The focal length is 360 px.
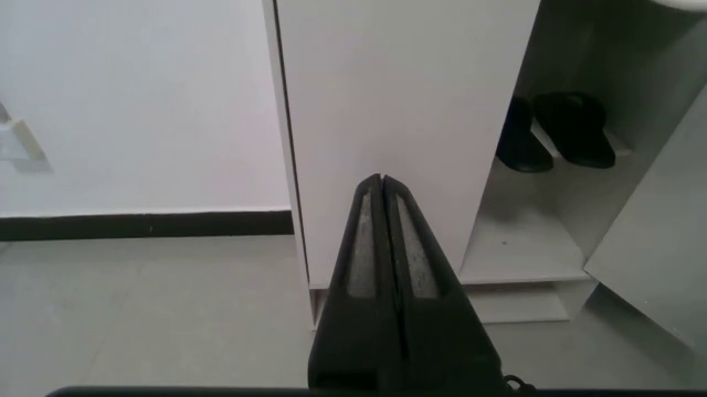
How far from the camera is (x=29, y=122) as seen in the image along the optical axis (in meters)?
0.645

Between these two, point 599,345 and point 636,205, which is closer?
point 636,205

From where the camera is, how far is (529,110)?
1.745 ft

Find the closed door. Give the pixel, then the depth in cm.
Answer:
(399, 99), 36.5 cm

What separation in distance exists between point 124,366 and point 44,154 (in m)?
0.429

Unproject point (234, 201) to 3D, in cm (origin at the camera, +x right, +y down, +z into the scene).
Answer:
(-24.9, -0.4, 77.0)

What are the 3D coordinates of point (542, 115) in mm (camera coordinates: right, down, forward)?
(303, -139, 569)

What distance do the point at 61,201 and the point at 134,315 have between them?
1.004 ft

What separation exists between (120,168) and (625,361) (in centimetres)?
100.0

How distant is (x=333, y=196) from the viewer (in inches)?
17.20

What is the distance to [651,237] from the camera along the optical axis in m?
0.483

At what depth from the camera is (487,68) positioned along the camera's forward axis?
351 mm

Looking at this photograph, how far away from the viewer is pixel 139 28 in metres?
0.556

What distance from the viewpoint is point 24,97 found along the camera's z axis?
0.617m

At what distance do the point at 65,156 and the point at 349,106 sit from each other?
63.5cm

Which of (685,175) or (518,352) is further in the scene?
(518,352)

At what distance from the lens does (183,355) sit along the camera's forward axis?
61.8 cm
